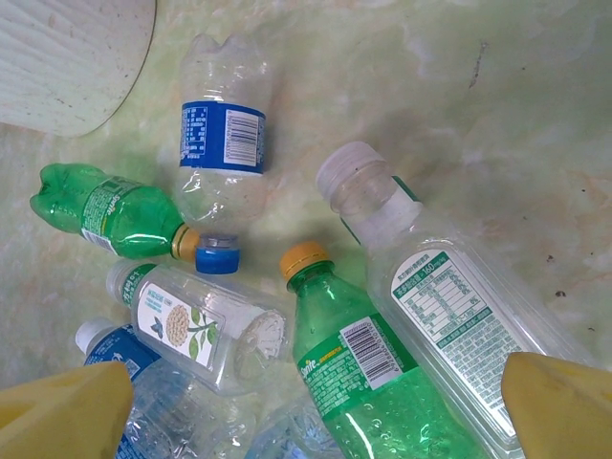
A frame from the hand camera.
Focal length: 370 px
**Question:** If the image were mirrored left to right before planning, on which side, left or right, would the white-capped bottle at (460, 311) appear?
Options: right | left
**Answer:** left

**Question:** Is the blue cap at (211, 260)'s pixel x-coordinate less than half the image width?
Options: yes | no
**Answer:** yes

**Question:** If a photographer sorted just the white-capped bottle at (460, 311) and the green bottle at (128, 217) into near and far layers, would the green bottle at (128, 217) go in the background or the foreground?
Options: the background | the foreground
**Answer:** the background

**Question:** For a narrow frame that holds only half the photo, left or right, which half should go in so the blue cap at (211, 260) is included?
Options: right | left
**Answer:** left

**Question:** From the camera's view, which side of the green bottle at (128, 217) should I push, right or left, to slide it away from the white-capped bottle at (460, 311)?
Options: left | right
**Answer:** right

**Question:** Right or left: which direction should I push the green bottle at (128, 217) to widen its gap from the photo's centre line?
Options: left | right
**Answer:** left

